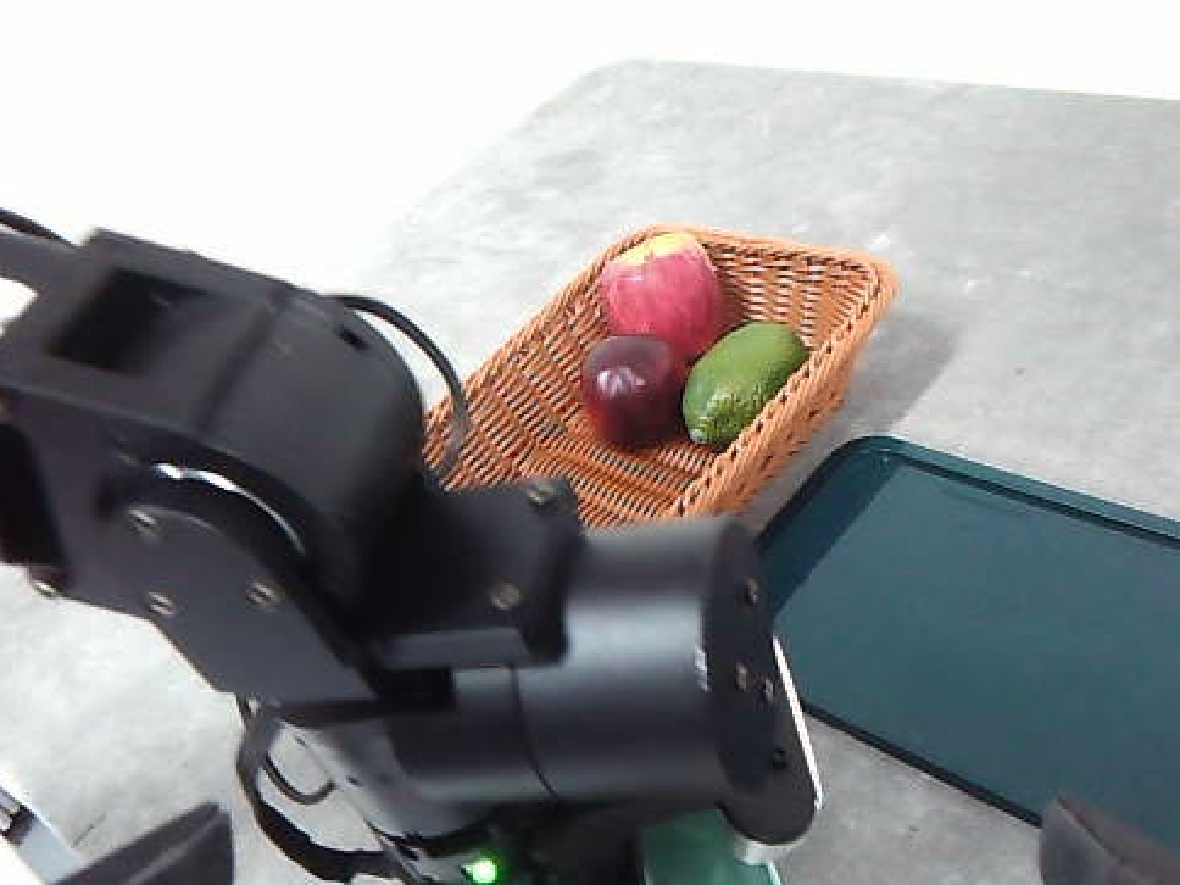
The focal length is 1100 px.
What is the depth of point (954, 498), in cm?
54.4
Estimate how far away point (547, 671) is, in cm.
22.2
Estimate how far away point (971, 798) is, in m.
0.44
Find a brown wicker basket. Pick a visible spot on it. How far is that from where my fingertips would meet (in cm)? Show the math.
Where the fingertips would meet: pixel (645, 835), depth ≈ 12.3 cm
Brown wicker basket: pixel (830, 296), depth ≈ 60.8 cm
Forward = object depth - fingertip depth = 60.8 - 12.3 = 48.5 cm
Right of the fingertips ≈ 10.6 cm
Down from the fingertips ≈ -18.2 cm
Total distance = √(forward² + right² + down²) = √(48.5² + 10.6² + (-18.2)²) = 52.9 cm
